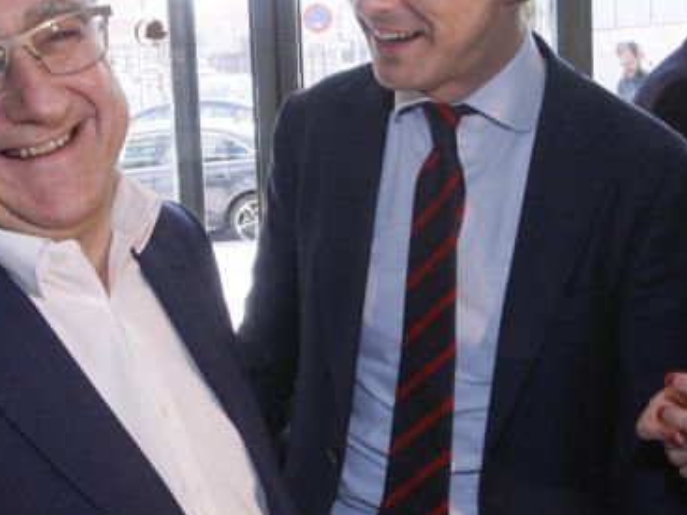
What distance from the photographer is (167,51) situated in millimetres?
5178

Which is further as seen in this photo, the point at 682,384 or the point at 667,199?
the point at 667,199

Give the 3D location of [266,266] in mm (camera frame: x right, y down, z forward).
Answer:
(-130, 15, 1915)

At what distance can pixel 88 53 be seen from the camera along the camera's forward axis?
1.23 meters

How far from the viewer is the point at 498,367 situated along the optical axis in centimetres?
154

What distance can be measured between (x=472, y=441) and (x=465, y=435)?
0.05 feet

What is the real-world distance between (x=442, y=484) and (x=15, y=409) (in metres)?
0.72

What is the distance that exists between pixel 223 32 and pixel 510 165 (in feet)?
12.2

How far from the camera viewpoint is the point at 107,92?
1.25 m

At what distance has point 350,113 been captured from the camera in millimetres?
1838

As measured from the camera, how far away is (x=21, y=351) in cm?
106

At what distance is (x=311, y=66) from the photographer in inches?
205

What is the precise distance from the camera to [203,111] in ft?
17.3

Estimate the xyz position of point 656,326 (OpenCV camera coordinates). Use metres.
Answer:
(0.45, 0.10, 1.55)

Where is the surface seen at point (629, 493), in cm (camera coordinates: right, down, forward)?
(42, 35, 159)

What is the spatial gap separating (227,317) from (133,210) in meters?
0.27

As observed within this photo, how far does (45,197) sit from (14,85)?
4.6 inches

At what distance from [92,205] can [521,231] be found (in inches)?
25.9

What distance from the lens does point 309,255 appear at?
5.83 ft
